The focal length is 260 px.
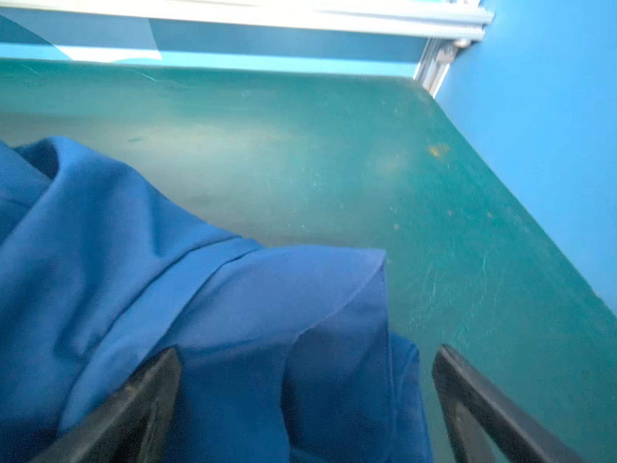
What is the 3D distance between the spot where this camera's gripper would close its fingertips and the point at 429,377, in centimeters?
10.3

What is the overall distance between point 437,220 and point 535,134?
15.3 centimetres

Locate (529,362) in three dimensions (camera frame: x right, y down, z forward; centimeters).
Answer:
(13.6, 7.6, 17.2)

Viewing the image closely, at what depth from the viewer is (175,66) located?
34.1 centimetres

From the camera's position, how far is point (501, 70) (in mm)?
309

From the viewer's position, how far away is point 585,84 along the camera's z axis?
0.235 m

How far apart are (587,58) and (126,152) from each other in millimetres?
433

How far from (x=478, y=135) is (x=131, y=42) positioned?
46.2cm

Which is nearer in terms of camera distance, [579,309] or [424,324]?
[424,324]

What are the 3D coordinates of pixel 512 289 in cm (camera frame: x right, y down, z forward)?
(15.1, 4.0, 20.2)

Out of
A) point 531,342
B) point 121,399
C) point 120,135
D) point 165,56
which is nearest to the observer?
point 121,399

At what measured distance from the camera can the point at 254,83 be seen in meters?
0.338

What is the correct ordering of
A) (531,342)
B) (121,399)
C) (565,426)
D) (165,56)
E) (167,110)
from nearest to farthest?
(121,399)
(565,426)
(531,342)
(167,110)
(165,56)

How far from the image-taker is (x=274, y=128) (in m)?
0.283

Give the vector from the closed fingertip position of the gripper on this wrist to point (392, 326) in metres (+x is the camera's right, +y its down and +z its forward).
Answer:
(0.058, 0.013, 0.075)

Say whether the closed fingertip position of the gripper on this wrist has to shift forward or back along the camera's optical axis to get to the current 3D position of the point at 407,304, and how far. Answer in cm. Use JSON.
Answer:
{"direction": "forward", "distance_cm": 8.6}

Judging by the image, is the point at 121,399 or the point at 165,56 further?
the point at 165,56

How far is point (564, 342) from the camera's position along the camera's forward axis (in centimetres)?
18.2

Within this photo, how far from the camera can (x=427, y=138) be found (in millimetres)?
310

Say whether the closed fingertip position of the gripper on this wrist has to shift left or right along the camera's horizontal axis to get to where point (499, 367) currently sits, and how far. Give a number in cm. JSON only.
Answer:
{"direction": "right", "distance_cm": 12.0}

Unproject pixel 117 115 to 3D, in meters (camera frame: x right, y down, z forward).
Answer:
(-0.206, -0.118, 0.264)

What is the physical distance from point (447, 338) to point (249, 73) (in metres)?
0.372

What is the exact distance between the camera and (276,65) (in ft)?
1.204

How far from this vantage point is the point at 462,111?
0.359 m

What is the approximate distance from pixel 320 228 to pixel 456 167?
0.178 m

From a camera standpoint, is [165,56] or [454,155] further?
[165,56]
